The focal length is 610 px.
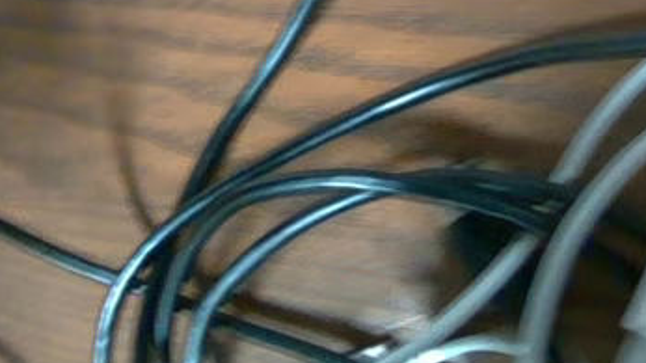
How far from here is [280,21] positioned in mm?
152

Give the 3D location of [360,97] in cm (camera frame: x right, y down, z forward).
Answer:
(0.9, -1.9, 13.9)

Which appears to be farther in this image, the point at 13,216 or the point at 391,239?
the point at 13,216

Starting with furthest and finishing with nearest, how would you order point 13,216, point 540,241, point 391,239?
point 13,216
point 391,239
point 540,241

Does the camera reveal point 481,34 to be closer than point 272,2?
Yes

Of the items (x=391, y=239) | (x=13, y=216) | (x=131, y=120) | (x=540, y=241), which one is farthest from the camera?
(x=13, y=216)

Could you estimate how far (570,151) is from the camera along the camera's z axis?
0.114m

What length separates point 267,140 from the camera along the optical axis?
152mm

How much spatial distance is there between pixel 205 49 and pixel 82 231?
66mm

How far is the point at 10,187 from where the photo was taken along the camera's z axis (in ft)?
0.662

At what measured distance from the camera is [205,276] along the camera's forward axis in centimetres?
15.8

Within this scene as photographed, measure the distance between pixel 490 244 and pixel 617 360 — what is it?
0.032 m

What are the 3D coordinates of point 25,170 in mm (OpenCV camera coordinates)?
(-92, -3, 199)

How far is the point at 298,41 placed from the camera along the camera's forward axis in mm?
149

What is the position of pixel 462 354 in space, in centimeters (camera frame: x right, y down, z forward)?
(2.9, 3.6, 12.2)

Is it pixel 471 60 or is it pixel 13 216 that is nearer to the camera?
pixel 471 60

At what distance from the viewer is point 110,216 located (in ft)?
0.583

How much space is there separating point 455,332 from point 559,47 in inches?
2.41

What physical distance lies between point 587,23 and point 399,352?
0.254 ft

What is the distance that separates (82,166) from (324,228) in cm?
8.4

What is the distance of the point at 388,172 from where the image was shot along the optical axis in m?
0.127

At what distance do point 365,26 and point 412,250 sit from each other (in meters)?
0.052

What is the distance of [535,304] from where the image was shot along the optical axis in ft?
0.360
